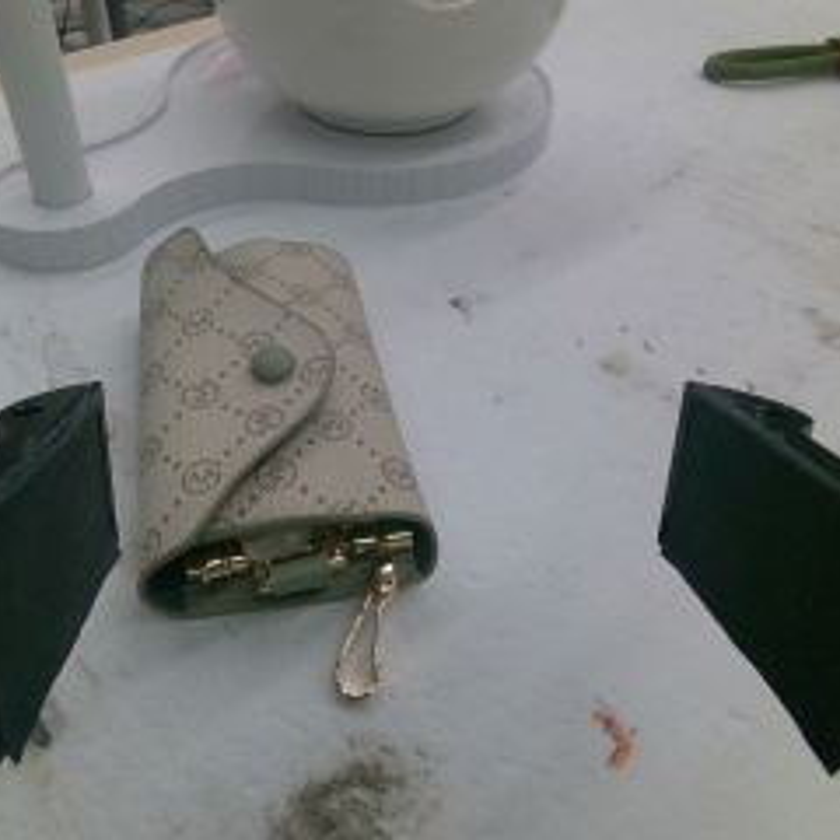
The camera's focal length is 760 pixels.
Q: Guess how far the beige patterned key pouch is from the lens. Answer in cm.
A: 15.5 centimetres
Q: 9.1 centimetres of clearance, enough for the beige patterned key pouch?
A: yes
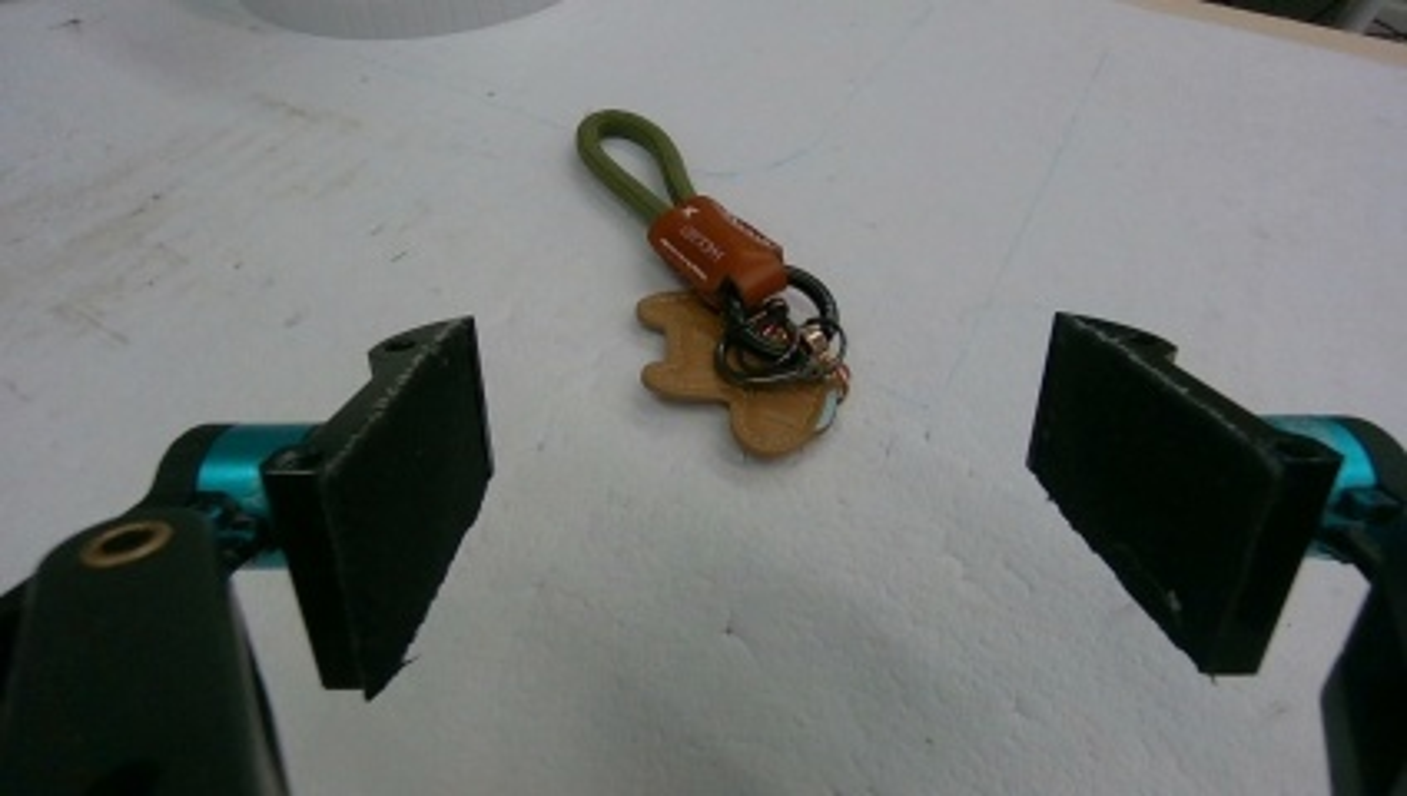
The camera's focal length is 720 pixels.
Q: Guess how far the orange tag near x=721, y=257 is from the lens. Answer in cm.
A: 17.5 centimetres
Q: 1 centimetre of clearance, enough for the orange tag near x=721, y=257?
A: no
